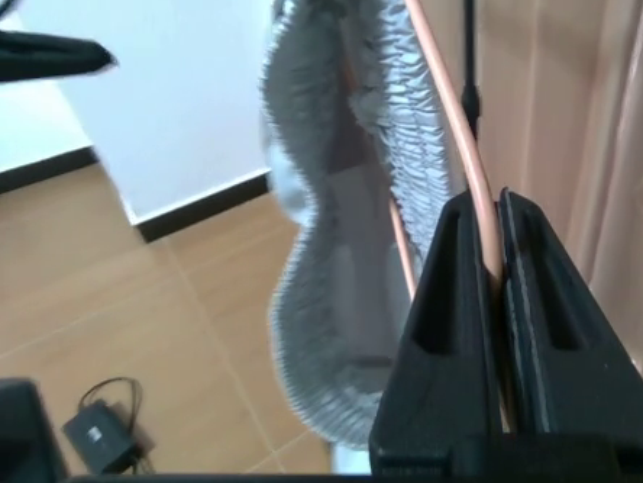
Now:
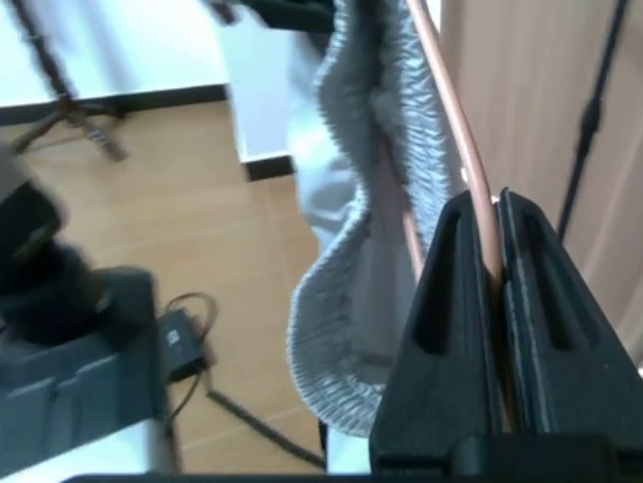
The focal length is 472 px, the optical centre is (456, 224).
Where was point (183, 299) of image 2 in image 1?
[98, 389]
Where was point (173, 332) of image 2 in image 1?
[93, 429]
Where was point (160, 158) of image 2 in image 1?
[33, 243]
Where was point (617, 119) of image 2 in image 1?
[501, 99]
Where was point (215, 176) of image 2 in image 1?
[105, 246]
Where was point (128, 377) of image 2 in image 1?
out of view
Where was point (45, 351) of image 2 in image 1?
out of view
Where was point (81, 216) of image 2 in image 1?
out of view
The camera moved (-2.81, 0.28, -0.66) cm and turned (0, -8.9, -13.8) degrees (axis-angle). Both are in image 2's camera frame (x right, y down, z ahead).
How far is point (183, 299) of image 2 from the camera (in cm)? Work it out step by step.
In image 1: (98, 389)
Lens distortion: too large to triangulate
Depth ~ 169.0 cm
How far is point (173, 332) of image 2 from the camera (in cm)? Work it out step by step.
In image 1: (93, 429)
Lens distortion: too large to triangulate
Depth ~ 141.1 cm
